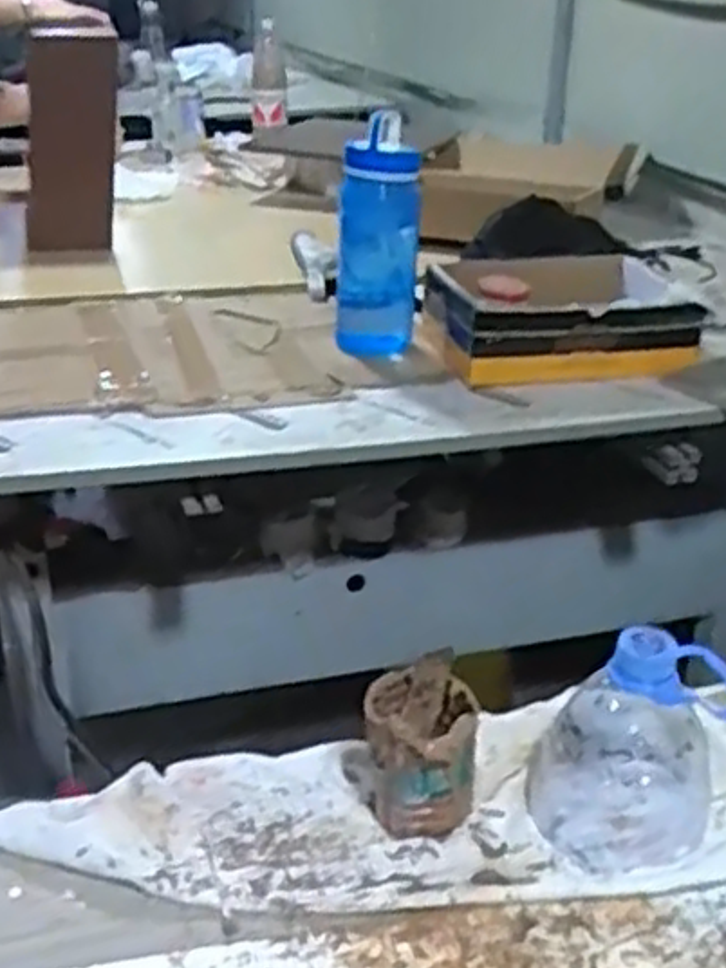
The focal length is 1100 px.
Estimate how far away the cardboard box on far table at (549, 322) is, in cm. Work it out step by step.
Opposite edges: (432, 322), (709, 311)
Physical size ≈ 35.9 cm
Apparent size = √((709 − 432)² + (322 − 311)²) = 277 px
Distance from the camera = focal length × physical size / apparent size = 1100 × 35.9 / 277 = 142.6 cm
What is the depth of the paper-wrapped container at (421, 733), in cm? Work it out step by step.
Opposite edges: (427, 654), (443, 836)
Physical size ≈ 10.5 cm
Apparent size = √((443 − 427)² + (836 − 654)²) = 183 px
Distance from the camera = focal length × physical size / apparent size = 1100 × 10.5 / 183 = 63.1 cm
